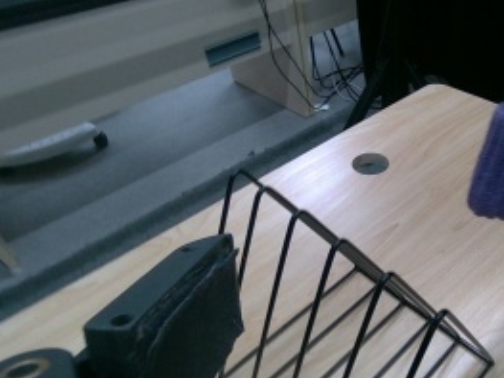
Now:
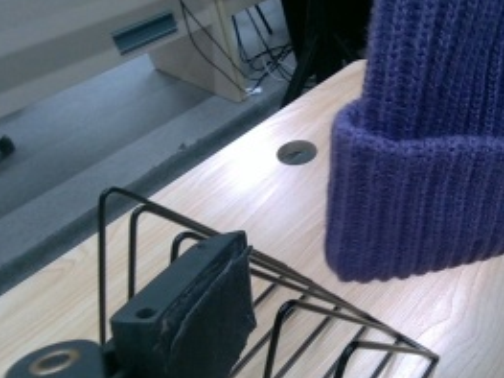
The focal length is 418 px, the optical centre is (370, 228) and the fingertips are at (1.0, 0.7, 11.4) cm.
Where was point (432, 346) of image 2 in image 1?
[488, 351]
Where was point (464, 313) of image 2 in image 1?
out of view
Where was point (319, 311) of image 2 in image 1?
[387, 304]
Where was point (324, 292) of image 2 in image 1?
[396, 284]
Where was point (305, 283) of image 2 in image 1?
[379, 274]
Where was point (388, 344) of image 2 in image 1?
[447, 343]
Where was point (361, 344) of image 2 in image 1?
[422, 339]
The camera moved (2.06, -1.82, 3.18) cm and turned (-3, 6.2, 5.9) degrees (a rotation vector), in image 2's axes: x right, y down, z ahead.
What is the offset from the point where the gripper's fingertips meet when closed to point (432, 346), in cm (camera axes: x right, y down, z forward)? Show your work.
In image 1: (488, 351)
Lens distortion: small
With the camera's turn undone = (488, 351) rotated by (3, -6.2, -5.9) degrees = (450, 315)
Parallax in y = 315 - 346 = -31 px
Pixels from centre = 315 - 228 = 87 px
Depth = (focal length * move down - pixels from centre * move ahead) / parallax = (418 * (-1.82) - 87 * 3.18) / (-31) = (-760.76 - 276.66) / (-31) = -1037.42 / (-31) = 33.5 cm
Right of the camera = (x - centre x) * depth / focal length = (432 - 370) * 33.5 / 418 = 5.0 cm
Down from the camera = (y - centre y) * depth / focal length = (346 - 228) * 33.5 / 418 = 9.5 cm
From the fingertips = (right, down, depth) - fingertips = (5.0, 9.5, 33.5) - (1.0, 0.7, 11.4) = (4.0, 8.8, 22.1) cm
Between the fingers? no
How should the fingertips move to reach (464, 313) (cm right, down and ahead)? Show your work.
In image 1: out of view, so can't triangulate
Depth ≈ 35.7 cm
Right of the camera = (x - centre x) * depth / focal length = (464 - 370) * 35.7 / 418 = 8.0 cm
Down from the camera = (y - centre y) * depth / focal length = (313 - 228) * 35.7 / 418 = 7.3 cm
From the fingertips = (right, down, depth) - fingertips = (8.0, 7.3, 35.7) - (1.0, 0.7, 11.4) = (7.0, 6.6, 24.3) cm
Between the fingers? no
